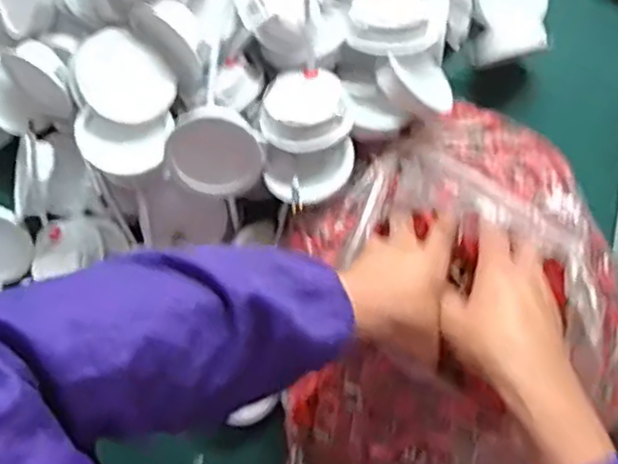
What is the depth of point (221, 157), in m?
0.489
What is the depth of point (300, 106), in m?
0.480
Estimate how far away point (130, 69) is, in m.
0.490
